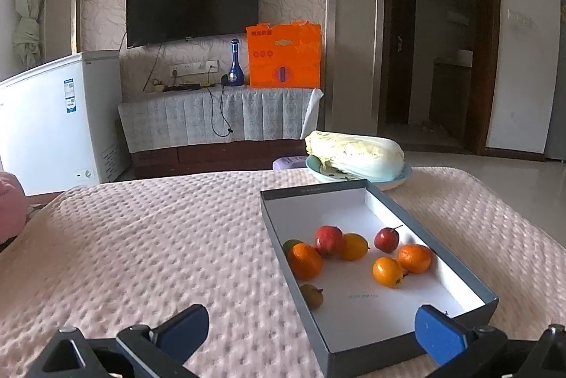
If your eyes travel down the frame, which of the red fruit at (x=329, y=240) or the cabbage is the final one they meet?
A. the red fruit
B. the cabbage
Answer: A
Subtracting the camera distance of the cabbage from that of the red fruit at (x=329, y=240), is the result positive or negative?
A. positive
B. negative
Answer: B
